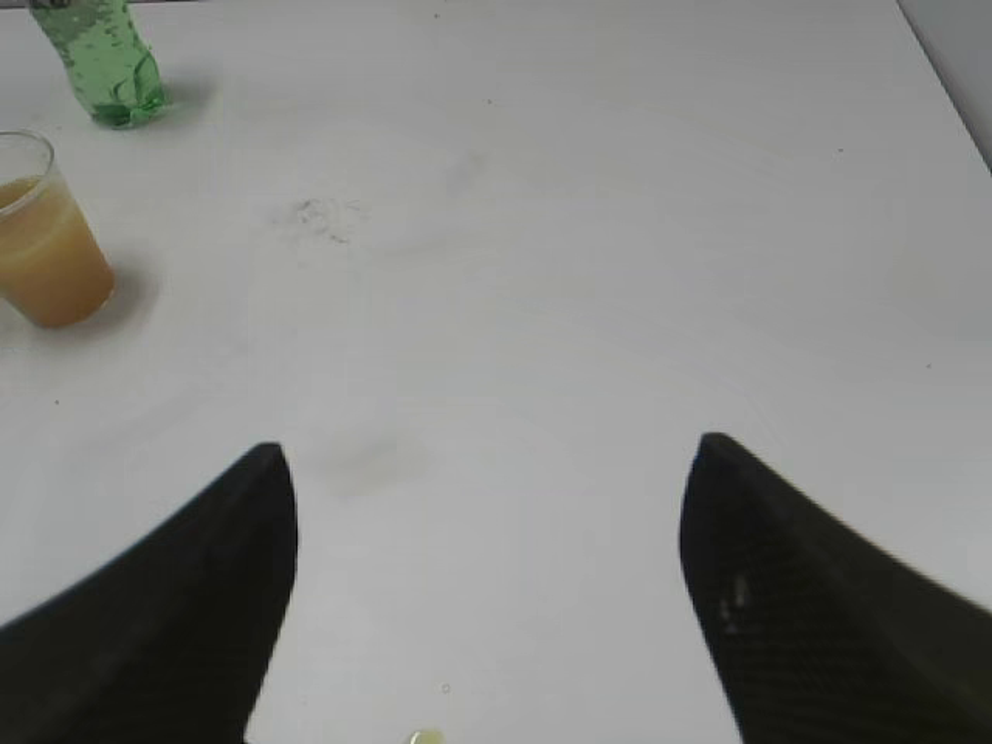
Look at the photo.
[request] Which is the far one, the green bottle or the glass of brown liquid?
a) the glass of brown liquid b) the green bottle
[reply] b)
